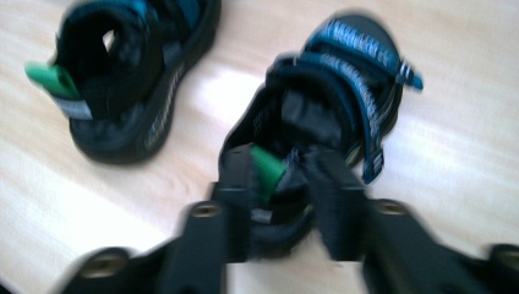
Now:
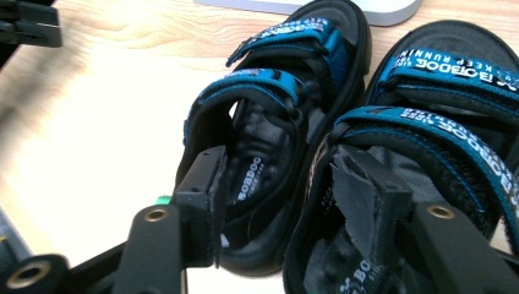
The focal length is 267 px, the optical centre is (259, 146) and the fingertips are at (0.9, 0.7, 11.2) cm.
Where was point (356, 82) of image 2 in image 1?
[209, 27]
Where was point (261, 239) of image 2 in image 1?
[119, 129]
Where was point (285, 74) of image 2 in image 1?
[140, 1]
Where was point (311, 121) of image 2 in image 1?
[168, 48]
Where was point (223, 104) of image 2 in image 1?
[90, 21]
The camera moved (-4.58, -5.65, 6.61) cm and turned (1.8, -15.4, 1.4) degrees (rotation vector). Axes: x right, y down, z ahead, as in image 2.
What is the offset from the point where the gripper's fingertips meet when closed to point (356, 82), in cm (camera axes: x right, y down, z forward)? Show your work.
Match in image 1: (209, 27)
Lens distortion: small
With the camera's turn undone = (209, 27) rotated by (-1.8, 15.4, -1.4) degrees = (279, 39)
Parallax in x = 279 - 356 = -77 px
Pixels from centre = 279 - 259 = 20 px
Depth = (focal length · move right - pixels from centre · move ahead) / parallax = (267 · (-4.58) - 20 · 6.61) / (-77) = (-1222.86 - 132.2) / (-77) = -1355.06 / (-77) = 17.6 cm
Right of the camera = (x - centre x) · depth / focal length = (356 - 259) · 17.6 / 267 = 6.4 cm
Down from the camera = (y - centre y) · depth / focal length = (82 - 146) · 17.6 / 267 = -4.2 cm
From the fingertips = (right, down, depth) - fingertips = (6.4, -4.2, 17.6) - (0.9, 0.7, 11.2) = (5.5, -4.9, 6.4) cm
Between the fingers? no
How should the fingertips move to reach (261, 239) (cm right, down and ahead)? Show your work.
Match in image 1: (119, 129)
Lens distortion: small
With the camera's turn undone = (119, 129) rotated by (-1.8, 15.4, -1.4) degrees = (201, 141)
Parallax in y = 141 - 239 = -98 px
Pixels from centre = 141 - 146 = -5 px
Depth = (focal length · move down - pixels from centre · move ahead) / parallax = (267 · (-5.65) - (-5) · 6.61) / (-98) = (-1508.55 - (-33.05)) / (-98) = -1475.5 / (-98) = 15.1 cm
Right of the camera = (x - centre x) · depth / focal length = (261 - 259) · 15.1 / 267 = 0.1 cm
Down from the camera = (y - centre y) · depth / focal length = (239 - 146) · 15.1 / 267 = 5.3 cm
From the fingertips = (right, down, depth) - fingertips = (0.1, 5.3, 15.1) - (0.9, 0.7, 11.2) = (-0.8, 4.6, 3.9) cm
Between the fingers? no
